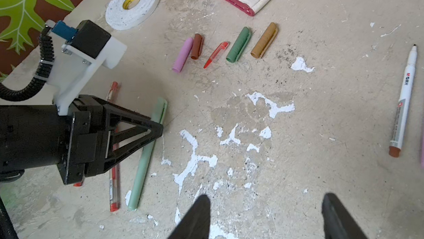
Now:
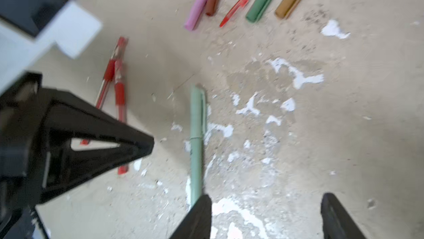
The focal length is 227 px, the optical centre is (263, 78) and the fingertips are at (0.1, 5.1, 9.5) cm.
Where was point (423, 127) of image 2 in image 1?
[378, 143]
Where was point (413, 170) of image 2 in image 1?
[372, 182]
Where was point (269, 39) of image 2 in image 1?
[247, 76]
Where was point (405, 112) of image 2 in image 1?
[362, 131]
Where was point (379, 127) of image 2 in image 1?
[342, 146]
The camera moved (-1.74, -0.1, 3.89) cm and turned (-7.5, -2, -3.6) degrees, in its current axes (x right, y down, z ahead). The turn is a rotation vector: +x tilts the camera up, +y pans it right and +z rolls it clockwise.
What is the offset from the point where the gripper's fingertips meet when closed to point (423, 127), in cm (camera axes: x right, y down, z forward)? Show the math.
Match in image 1: (378, 143)
Lens distortion: small
Without the rotation = (378, 143) rotated by (7.5, 2, 3.6) degrees = (381, 120)
Disparity in x = 381 - 423 = -42 px
Pixels from centre = 381 - 263 = 118 px
Depth = (focal length × move right - pixels from centre × move ahead) / disparity = (227 × (-1.74) - 118 × 3.89) / (-42) = (-394.98 - 459.02) / (-42) = -854 / (-42) = 20.3 cm
Right of the camera ≈ 14.4 cm
Down from the camera ≈ 4.1 cm
Offset = (right, down, depth) - fingertips = (14.4, 4.1, 20.3) - (0.1, 5.1, 9.5) = (14.3, -1.0, 10.8) cm
Would the fingertips close on that exact spot? no
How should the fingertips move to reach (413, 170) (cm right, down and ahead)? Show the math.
Match in image 1: (372, 182)
Lens distortion: small
Without the rotation = (372, 182) rotated by (7.5, 2, 3.6) degrees = (370, 156)
Disparity in x = 370 - 413 = -43 px
Pixels from centre = 370 - 263 = 107 px
Depth = (focal length × move right - pixels from centre × move ahead) / disparity = (227 × (-1.74) - 107 × 3.89) / (-43) = (-394.98 - 416.23) / (-43) = -811.21 / (-43) = 18.9 cm
Right of the camera ≈ 12.6 cm
Down from the camera ≈ 7.1 cm
Offset = (right, down, depth) - fingertips = (12.6, 7.1, 18.9) - (0.1, 5.1, 9.5) = (12.5, 2.0, 9.4) cm
Would the fingertips close on that exact spot? no
